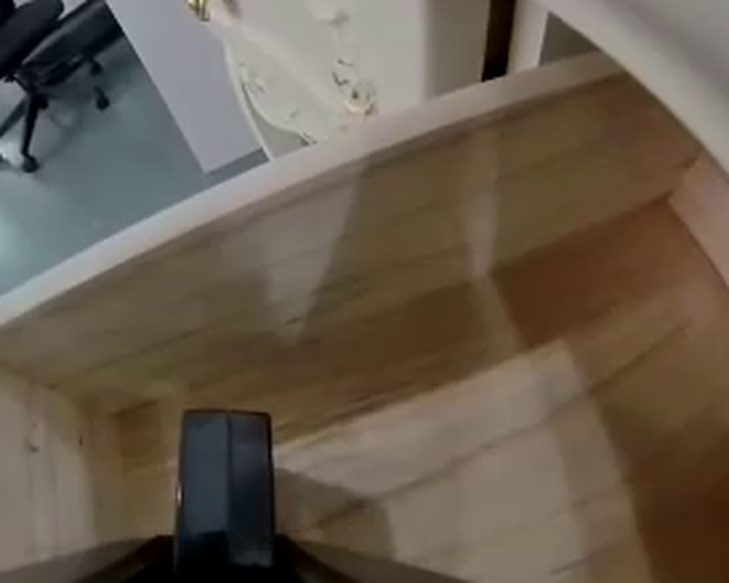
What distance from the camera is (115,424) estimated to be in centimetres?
12.1

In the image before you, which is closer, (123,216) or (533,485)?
(533,485)

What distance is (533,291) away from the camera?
0.148m

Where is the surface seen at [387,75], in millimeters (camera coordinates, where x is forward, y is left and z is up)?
(127, -10, 67)

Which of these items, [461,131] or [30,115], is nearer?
[461,131]

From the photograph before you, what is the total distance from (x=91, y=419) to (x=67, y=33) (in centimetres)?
206.2

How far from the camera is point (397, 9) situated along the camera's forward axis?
0.328 ft

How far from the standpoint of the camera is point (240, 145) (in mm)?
1075

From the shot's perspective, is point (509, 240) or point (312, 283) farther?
point (509, 240)

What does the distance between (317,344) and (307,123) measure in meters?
0.162

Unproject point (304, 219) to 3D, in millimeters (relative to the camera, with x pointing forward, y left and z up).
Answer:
(93, 13, 17)

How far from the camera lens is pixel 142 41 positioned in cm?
73.2

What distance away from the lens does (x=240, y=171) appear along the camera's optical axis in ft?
3.603

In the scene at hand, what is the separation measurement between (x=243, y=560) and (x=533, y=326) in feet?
0.385

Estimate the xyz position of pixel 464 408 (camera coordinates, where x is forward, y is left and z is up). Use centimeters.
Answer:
(13.3, -3.3, -3.7)

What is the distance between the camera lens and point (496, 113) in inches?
3.67

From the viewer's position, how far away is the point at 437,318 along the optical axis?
0.143 meters

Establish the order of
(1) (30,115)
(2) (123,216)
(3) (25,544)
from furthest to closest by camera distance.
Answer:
(1) (30,115) → (2) (123,216) → (3) (25,544)

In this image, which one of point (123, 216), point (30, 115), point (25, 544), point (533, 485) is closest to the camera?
point (25, 544)

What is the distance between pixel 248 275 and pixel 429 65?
7.4 centimetres

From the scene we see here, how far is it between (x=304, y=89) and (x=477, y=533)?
0.212 metres

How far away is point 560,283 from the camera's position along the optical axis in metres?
0.149

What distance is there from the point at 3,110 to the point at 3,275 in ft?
4.249
